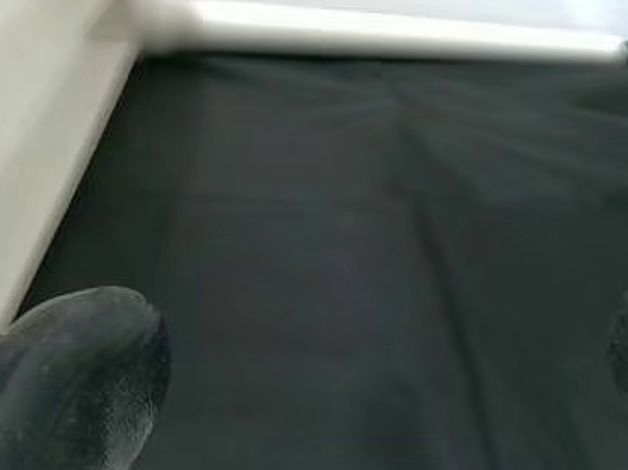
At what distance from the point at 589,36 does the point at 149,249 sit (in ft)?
1.420

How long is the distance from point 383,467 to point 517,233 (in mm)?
156

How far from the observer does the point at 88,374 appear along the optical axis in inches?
2.93

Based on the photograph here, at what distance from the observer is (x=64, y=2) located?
14.31 inches

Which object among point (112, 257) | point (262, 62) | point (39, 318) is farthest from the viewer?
point (262, 62)

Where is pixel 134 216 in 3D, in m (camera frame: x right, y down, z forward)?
(-0.078, -0.008, 0.333)

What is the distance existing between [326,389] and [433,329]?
0.051m

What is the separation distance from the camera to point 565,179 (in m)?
0.382

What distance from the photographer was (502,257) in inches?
12.25

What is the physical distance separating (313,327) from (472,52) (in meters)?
0.378

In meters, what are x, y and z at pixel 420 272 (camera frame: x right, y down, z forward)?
(0.042, 0.015, 0.296)

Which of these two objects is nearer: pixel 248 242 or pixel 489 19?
pixel 248 242

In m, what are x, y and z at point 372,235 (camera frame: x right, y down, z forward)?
(0.025, 0.000, 0.323)

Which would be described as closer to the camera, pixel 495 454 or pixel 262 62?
pixel 495 454

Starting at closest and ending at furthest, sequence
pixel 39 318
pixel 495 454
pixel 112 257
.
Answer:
pixel 39 318 → pixel 495 454 → pixel 112 257

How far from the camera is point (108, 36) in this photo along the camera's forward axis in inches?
16.89

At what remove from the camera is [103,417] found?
77 millimetres

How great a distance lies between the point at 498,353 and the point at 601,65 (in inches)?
15.86

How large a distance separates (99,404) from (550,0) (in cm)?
60.5

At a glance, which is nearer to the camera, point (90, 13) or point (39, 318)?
point (39, 318)

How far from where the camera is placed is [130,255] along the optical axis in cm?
30.2

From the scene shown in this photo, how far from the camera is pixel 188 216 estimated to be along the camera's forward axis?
0.335 m

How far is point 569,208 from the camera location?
35.0 cm
